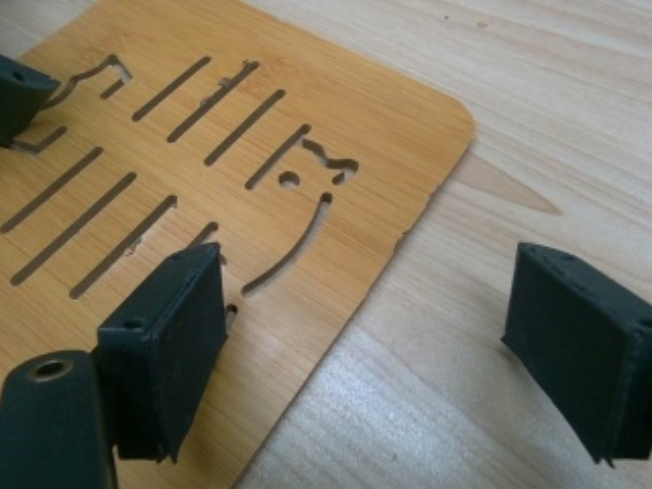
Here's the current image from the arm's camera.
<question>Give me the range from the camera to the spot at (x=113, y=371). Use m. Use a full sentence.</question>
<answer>Measured from the camera, the spot at (x=113, y=371) is 0.061 metres away.</answer>
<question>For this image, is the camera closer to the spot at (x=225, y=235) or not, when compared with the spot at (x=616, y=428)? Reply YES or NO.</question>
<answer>NO</answer>
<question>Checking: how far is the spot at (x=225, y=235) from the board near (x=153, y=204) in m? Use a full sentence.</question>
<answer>The Euclidean distance from the spot at (x=225, y=235) to the board near (x=153, y=204) measures 0.023 metres.</answer>
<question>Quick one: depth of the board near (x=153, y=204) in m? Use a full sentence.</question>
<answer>The depth of the board near (x=153, y=204) is 0.121 metres.</answer>
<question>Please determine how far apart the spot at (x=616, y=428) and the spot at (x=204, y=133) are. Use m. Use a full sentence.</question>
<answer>The real-world distance between the spot at (x=616, y=428) and the spot at (x=204, y=133) is approximately 0.120 metres.</answer>
